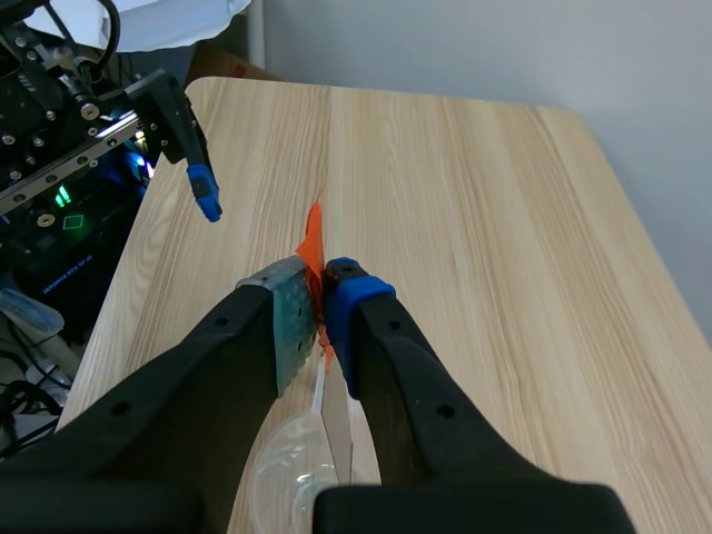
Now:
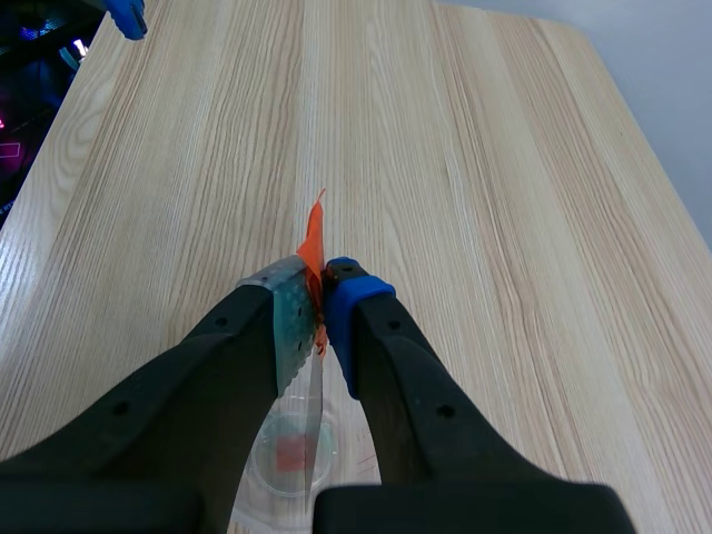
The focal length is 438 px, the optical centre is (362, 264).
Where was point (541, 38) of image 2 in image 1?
[540, 125]
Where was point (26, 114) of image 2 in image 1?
[88, 188]
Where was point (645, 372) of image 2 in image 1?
[632, 442]
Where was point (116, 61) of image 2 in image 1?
[177, 174]
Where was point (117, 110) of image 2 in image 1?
[180, 217]
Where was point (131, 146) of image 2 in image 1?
[192, 248]
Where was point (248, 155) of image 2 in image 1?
[286, 252]
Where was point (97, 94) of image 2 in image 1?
[164, 203]
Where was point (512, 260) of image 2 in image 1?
[511, 340]
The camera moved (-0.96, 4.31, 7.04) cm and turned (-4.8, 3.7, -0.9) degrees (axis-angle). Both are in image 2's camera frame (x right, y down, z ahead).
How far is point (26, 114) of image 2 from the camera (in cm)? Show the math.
Match in image 1: (88, 188)
Lens distortion: too large to triangulate
Estimated depth ≈ 97.9 cm
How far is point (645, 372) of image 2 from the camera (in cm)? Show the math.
Match in image 1: (632, 442)
Lens distortion: small
Without the rotation = (632, 442) rotated by (4.8, -3.7, 0.9) degrees = (585, 399)
Disparity in x = 585 - 645 = -60 px
Pixels from centre = 585 - 362 = 223 px
Depth = (focal length × move right - pixels from centre × move ahead) / disparity = (438 × (-0.96) - 223 × 7.04) / (-60) = (-420.48 - 1569.92) / (-60) = -1990.4 / (-60) = 33.2 cm
